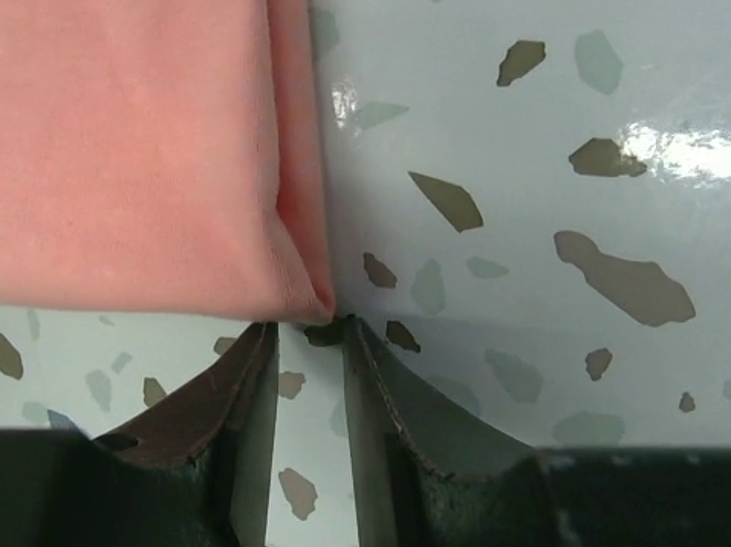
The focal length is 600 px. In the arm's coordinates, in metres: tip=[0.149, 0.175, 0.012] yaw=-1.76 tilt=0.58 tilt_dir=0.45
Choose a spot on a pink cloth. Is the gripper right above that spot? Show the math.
Pink cloth: pixel (66, 106)
Going straight down, the gripper lands at: (317, 321)
Error right in the picture ≈ -0.056 m
Error up in the picture ≈ 0.053 m
Picture right, in the arm's axes = (cos(yaw), sin(yaw)) = (cos(-1.76), sin(-1.76)) = (-0.188, -0.982)
Picture up, in the arm's axes = (-sin(yaw), cos(yaw)) = (0.982, -0.188)
Move = error right × picture right + error up × picture up = -0.056 × (-0.188, -0.982) + 0.053 × (0.982, -0.188) = (0.063, 0.045) m
Goal = tip + move = (0.149, 0.175) + (0.063, 0.045) = (0.212, 0.220) m
Distance to move = √(0.063² + 0.045²) = 0.077 m
Lined up (within 0.02 m)? 0.077 ≥ 0.02, so no
